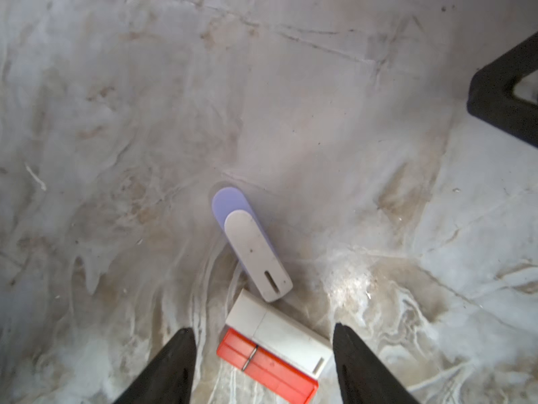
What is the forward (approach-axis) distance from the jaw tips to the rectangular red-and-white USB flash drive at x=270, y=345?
about 0.3 in
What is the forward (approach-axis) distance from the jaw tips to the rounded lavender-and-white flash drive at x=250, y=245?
about 1.3 in
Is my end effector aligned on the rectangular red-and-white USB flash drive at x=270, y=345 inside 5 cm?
yes
